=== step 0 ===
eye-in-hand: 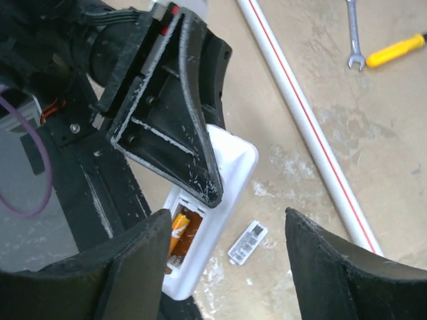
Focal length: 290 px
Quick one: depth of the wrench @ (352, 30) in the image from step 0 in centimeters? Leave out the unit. 41.3
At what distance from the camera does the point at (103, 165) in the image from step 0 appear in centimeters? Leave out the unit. 41.6
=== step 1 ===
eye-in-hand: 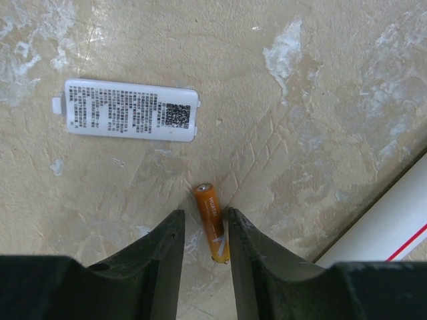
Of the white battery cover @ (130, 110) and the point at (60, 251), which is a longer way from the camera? point at (60, 251)
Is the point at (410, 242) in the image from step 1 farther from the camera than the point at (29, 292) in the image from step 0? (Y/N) Y
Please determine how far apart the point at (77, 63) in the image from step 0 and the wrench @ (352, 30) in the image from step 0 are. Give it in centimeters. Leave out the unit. 37.6
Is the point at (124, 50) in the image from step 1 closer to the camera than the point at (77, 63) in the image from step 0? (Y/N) Y
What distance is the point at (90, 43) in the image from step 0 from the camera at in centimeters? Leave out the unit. 21.3
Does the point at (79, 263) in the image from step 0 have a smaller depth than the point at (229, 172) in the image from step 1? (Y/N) Y
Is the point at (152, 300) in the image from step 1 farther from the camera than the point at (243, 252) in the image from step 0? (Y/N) N
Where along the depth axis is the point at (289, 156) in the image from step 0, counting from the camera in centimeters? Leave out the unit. 38.6
